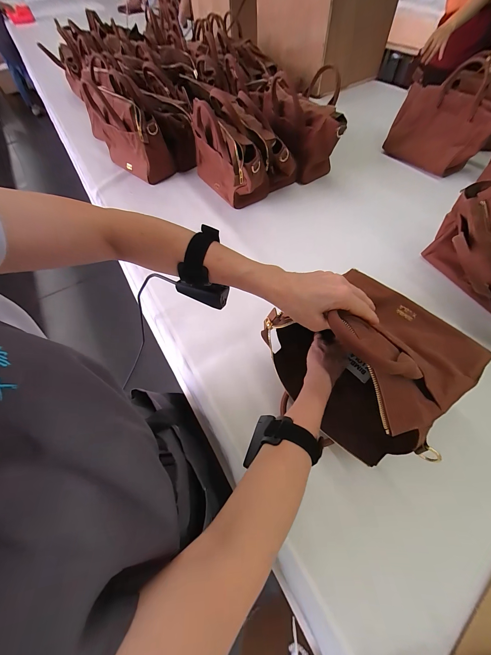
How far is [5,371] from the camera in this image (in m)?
0.165

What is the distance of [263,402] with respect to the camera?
0.444 meters

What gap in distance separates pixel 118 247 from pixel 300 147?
714 millimetres

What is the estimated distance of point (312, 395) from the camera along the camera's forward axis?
1.005 feet

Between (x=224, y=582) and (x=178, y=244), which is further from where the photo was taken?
(x=178, y=244)

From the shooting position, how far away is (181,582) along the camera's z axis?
16.4 cm

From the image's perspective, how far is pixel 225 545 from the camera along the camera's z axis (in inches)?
7.48

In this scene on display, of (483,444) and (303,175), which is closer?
(483,444)

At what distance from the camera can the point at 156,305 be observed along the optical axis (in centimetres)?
56.6

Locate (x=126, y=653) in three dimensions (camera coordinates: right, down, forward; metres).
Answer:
(-0.060, 0.165, 0.127)

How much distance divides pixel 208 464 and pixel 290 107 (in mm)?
1021

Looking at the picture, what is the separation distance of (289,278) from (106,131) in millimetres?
979

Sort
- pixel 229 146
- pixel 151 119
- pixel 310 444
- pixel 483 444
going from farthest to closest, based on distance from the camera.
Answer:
pixel 151 119 → pixel 229 146 → pixel 483 444 → pixel 310 444

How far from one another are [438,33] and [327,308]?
6.336 ft

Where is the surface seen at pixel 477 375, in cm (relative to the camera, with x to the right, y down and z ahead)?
(30.4, 6.3, 32.9)

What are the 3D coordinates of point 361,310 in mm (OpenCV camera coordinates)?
(136, -20, 294)

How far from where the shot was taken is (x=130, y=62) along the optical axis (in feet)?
3.344

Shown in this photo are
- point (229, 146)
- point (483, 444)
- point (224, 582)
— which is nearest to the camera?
point (224, 582)

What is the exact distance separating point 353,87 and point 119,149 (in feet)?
4.293

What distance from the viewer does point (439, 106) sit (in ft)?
2.514

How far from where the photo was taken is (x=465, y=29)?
127.6cm
